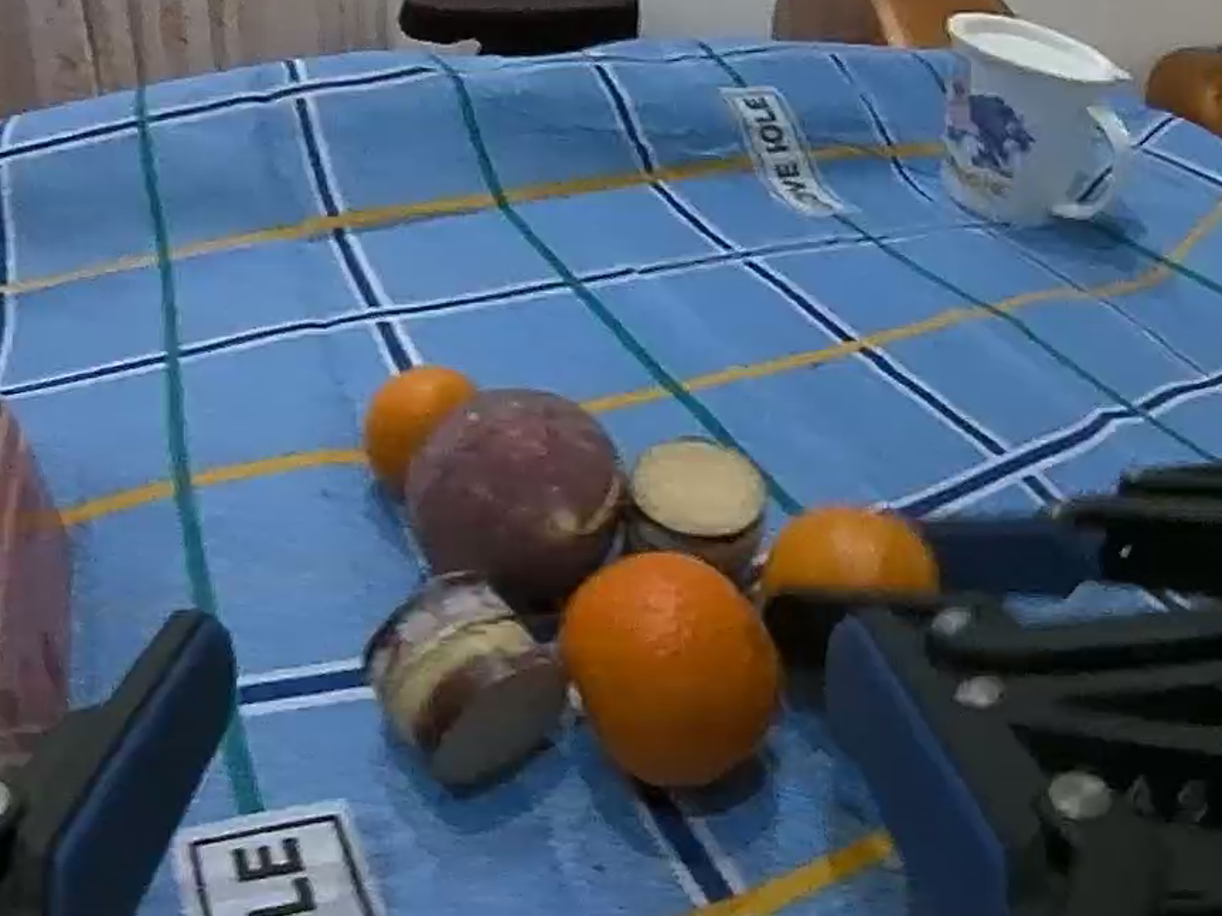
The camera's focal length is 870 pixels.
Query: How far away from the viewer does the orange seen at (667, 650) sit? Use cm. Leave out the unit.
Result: 14.8
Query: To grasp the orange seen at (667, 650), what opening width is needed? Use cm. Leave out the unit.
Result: 3.7
